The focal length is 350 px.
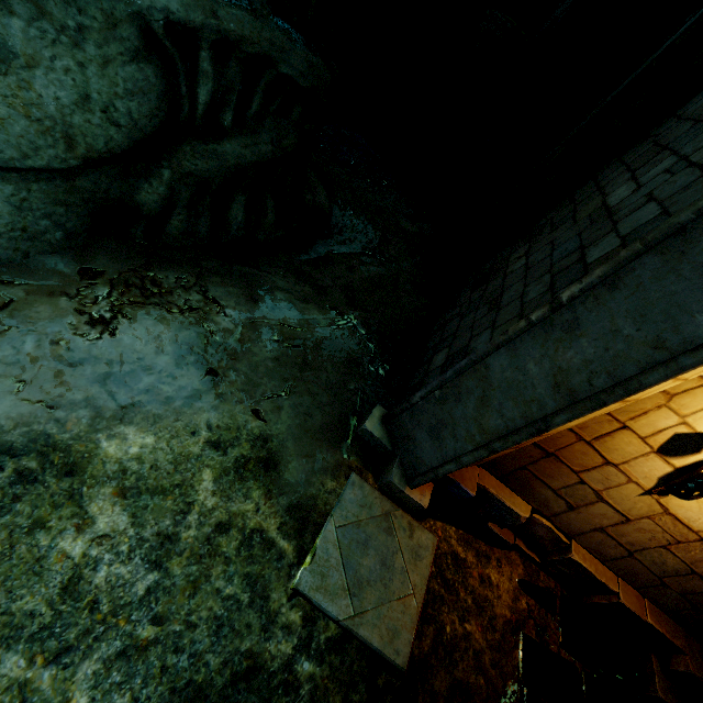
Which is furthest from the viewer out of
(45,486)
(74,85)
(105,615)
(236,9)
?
(236,9)

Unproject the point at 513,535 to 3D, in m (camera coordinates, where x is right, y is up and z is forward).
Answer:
(1.83, -2.08, 3.97)

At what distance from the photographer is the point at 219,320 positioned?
3.64m

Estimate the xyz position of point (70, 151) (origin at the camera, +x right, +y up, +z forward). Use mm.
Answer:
(-2211, 1579, 2770)

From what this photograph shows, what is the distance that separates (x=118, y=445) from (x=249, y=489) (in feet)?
3.43

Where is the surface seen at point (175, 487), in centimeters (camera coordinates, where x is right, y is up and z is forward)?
(-134, -103, 266)

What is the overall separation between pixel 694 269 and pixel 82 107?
424cm

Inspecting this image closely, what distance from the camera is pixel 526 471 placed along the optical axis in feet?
11.6

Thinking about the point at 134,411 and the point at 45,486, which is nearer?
the point at 45,486

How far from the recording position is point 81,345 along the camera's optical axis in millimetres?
2814

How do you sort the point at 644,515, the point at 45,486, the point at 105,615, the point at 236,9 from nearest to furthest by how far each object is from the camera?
1. the point at 105,615
2. the point at 45,486
3. the point at 236,9
4. the point at 644,515

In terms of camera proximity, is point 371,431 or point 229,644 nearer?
point 229,644

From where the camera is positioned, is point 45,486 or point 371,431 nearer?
point 45,486

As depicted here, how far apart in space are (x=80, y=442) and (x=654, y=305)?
3877 millimetres

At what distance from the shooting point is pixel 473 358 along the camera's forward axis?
2979 millimetres

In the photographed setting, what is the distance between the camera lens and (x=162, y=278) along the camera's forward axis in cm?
360

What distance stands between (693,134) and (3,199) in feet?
20.8

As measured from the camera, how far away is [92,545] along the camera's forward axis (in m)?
2.27

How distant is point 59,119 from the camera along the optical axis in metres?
2.63

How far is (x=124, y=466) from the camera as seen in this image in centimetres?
258

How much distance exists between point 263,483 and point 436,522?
188cm

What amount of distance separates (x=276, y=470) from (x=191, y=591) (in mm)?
1014

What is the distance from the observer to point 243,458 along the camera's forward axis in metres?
3.03
